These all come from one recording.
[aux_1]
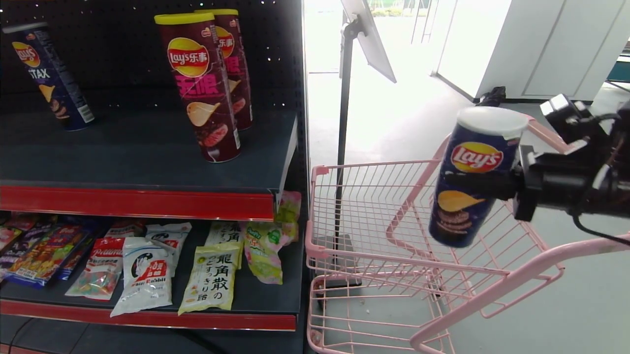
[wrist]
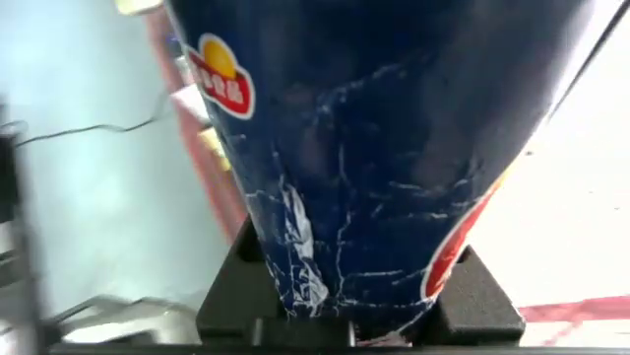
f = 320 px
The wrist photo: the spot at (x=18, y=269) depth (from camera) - 41.3 cm.
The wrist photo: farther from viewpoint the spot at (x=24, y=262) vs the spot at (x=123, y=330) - The spot at (x=123, y=330).
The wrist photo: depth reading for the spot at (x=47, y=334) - 38.2 cm.
